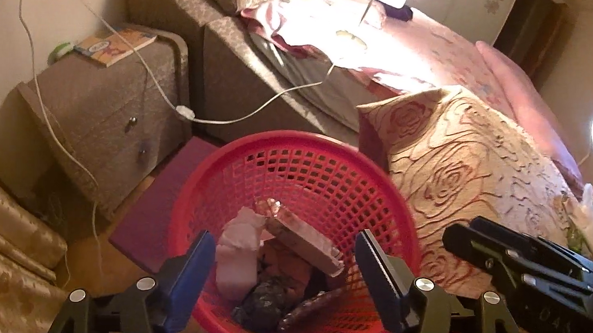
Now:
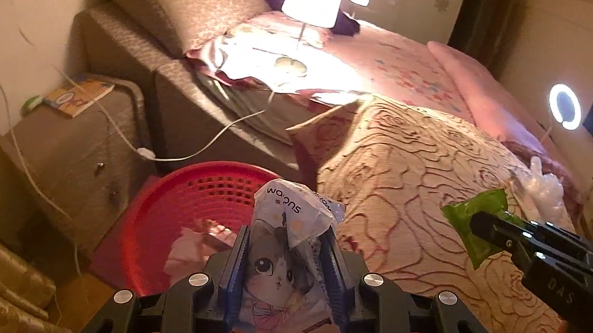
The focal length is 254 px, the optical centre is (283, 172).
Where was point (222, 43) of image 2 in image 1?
[279, 6]
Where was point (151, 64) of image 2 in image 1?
[200, 18]
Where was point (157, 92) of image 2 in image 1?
[204, 48]
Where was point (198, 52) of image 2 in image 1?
[253, 11]
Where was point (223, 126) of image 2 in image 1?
[274, 93]
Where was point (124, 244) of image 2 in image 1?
[172, 228]
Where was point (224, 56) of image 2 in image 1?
[282, 19]
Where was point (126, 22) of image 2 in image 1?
out of view
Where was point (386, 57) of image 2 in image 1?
[441, 49]
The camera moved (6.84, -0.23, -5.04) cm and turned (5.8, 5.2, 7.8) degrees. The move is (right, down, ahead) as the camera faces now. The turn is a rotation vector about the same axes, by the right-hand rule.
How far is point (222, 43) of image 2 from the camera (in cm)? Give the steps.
In image 1: (279, 6)
Lens distortion: too large to triangulate
Depth ≈ 79.2 cm
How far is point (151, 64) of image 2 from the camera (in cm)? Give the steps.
In image 1: (200, 18)
Lens distortion: too large to triangulate
Depth ≈ 65.7 cm
